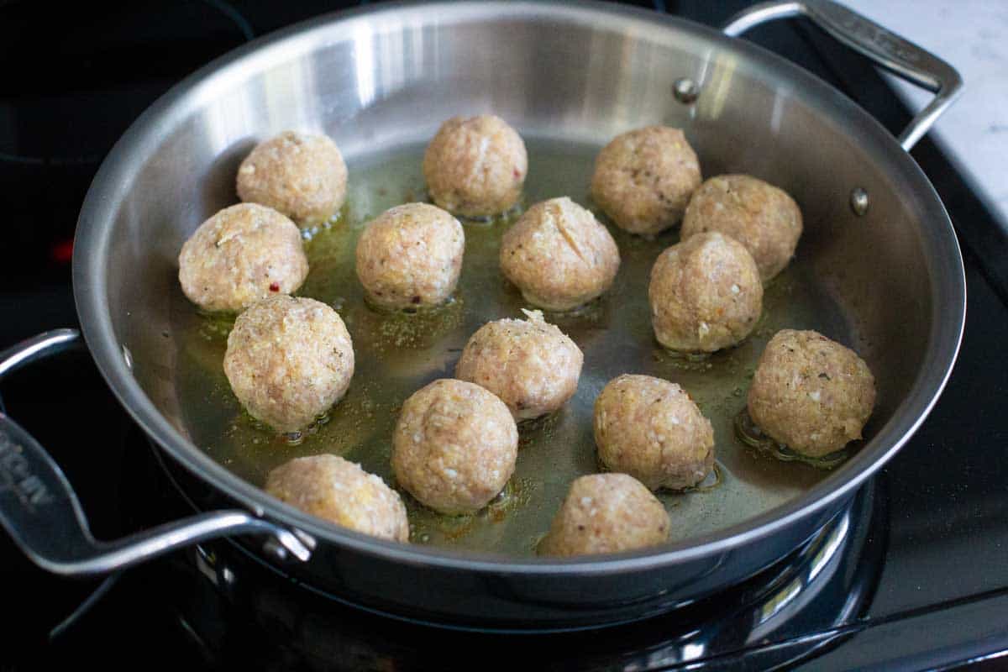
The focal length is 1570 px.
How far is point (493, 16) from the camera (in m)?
0.631
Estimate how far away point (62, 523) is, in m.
0.413
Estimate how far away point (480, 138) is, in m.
0.591
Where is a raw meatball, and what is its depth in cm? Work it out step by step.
Position in the image: (341, 495)
Edge pixels: (273, 469), (408, 523)
Span in pixels = √((408 − 273)² + (523 − 469)²) = 145 px
Real span ≈ 4.2 cm
Depth = focal length × real span ÷ span in pixels = 1570 × 4.2 ÷ 145 = 45.5 cm
